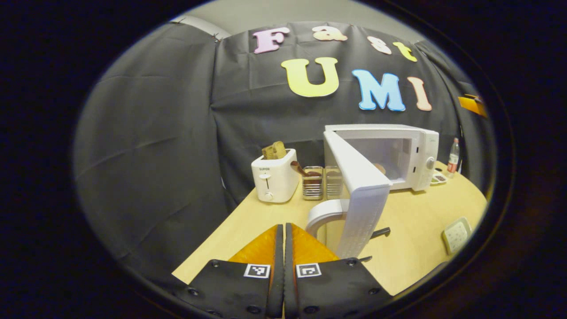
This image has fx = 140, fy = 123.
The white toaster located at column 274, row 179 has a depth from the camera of 484 mm.
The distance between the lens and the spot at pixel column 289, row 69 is 695 mm.
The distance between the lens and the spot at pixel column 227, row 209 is 913 mm.
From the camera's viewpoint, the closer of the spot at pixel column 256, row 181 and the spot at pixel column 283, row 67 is the spot at pixel column 256, row 181.
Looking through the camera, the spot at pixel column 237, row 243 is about 312 mm away.
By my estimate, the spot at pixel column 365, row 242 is 106 mm from the camera.
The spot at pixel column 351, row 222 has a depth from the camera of 100 mm.
